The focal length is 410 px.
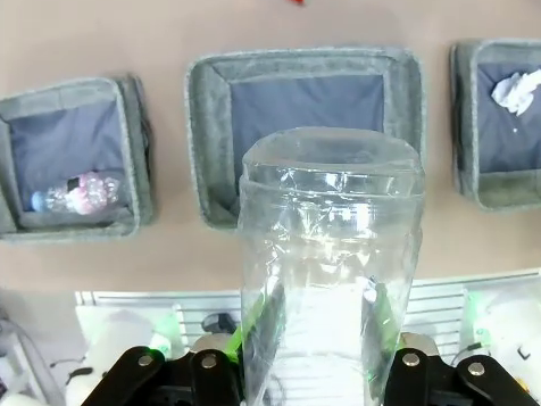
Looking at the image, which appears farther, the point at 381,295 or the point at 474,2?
the point at 474,2

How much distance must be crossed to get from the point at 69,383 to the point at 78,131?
0.426 meters

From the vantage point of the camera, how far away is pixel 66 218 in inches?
24.16

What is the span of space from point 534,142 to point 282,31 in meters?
0.401

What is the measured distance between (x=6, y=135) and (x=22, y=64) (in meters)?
0.119

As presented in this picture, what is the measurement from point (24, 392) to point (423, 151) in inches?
93.04

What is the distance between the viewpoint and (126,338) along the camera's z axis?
2.492 ft

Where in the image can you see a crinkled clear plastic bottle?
[331, 224]

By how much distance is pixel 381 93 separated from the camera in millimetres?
524

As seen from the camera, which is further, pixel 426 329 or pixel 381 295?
pixel 426 329

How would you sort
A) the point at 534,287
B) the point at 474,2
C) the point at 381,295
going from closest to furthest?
the point at 381,295 → the point at 474,2 → the point at 534,287

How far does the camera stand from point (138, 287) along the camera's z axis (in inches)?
25.49

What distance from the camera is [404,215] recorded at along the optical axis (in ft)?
0.325

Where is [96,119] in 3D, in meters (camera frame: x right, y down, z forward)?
(-0.259, -0.122, 0.567)

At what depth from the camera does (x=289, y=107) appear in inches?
21.37

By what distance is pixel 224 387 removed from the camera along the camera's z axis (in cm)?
9.4

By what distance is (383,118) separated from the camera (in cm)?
53.3

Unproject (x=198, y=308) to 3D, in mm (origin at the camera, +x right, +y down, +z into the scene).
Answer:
(-147, 212, 807)
